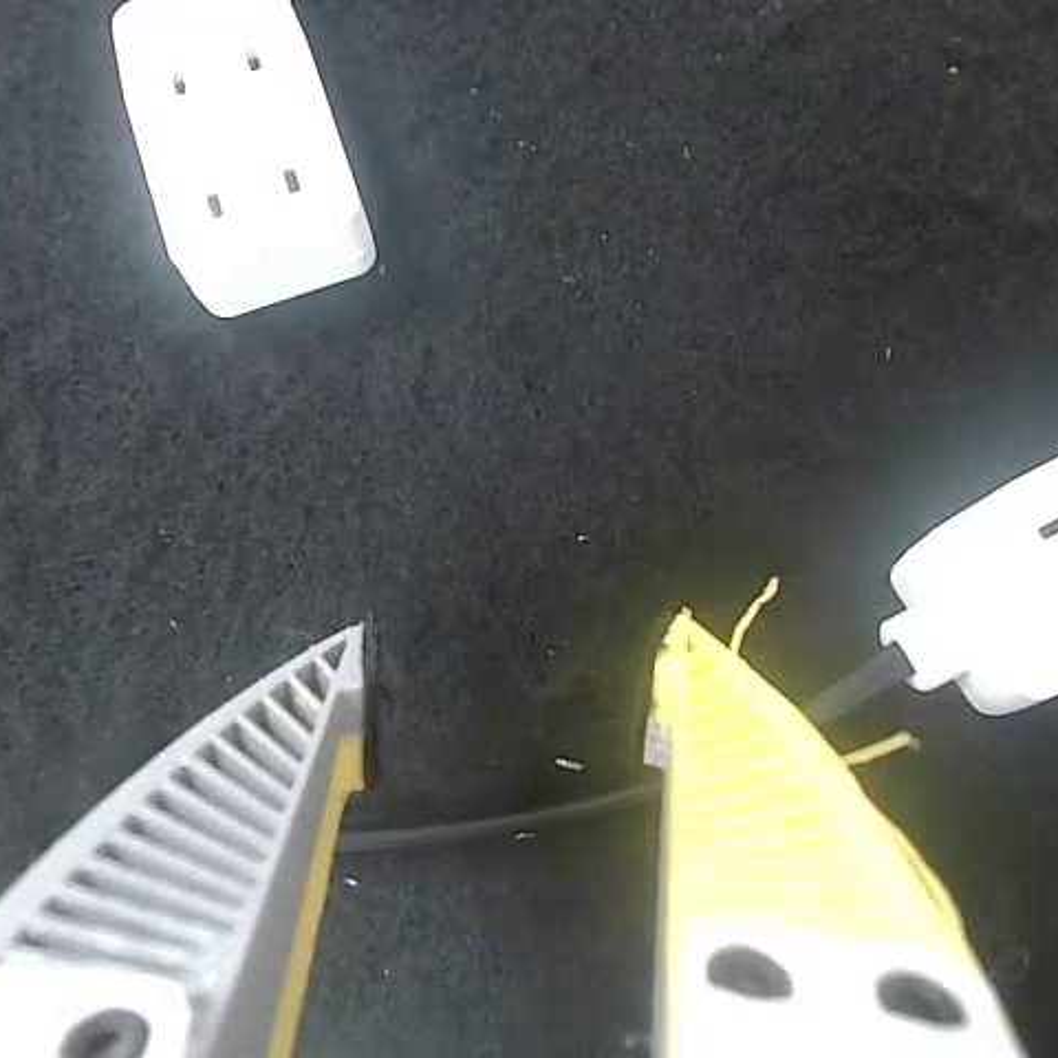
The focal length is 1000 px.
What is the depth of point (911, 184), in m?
0.18
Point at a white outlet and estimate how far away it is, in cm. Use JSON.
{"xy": [239, 144], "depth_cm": 14.9}
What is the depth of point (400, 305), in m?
0.17
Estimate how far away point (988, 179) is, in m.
0.18
